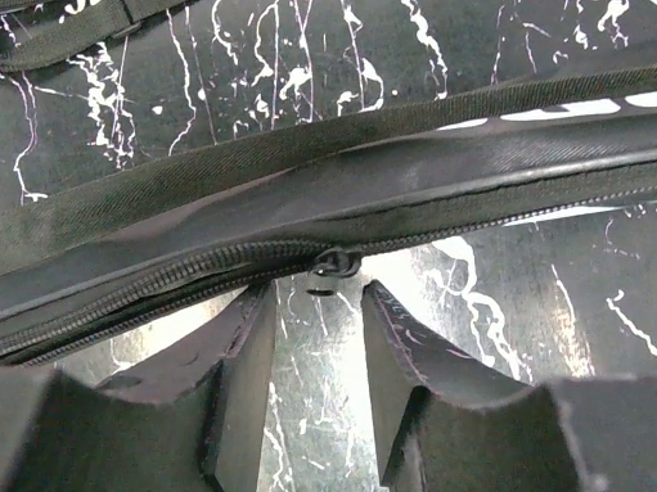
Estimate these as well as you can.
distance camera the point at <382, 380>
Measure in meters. 0.12
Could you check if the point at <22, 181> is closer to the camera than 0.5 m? yes
